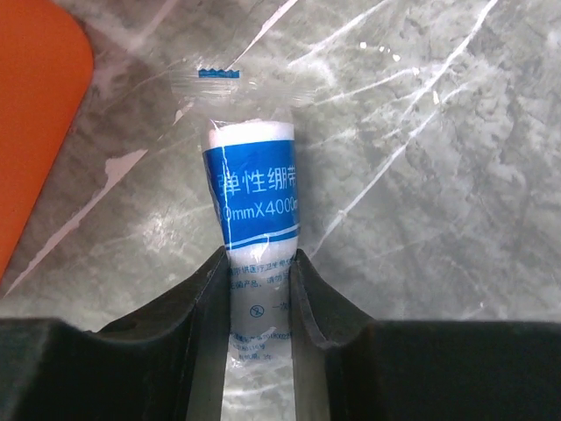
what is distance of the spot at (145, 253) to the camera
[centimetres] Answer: Roughly 16.8 centimetres.
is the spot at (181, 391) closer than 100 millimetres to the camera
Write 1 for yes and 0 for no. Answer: 1
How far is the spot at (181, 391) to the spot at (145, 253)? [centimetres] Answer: Estimated: 11.1 centimetres.
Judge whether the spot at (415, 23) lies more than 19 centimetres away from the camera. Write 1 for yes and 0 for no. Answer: 0
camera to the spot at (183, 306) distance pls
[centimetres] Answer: Roughly 8.7 centimetres.
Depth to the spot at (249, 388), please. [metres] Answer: I'd estimate 0.171 metres.
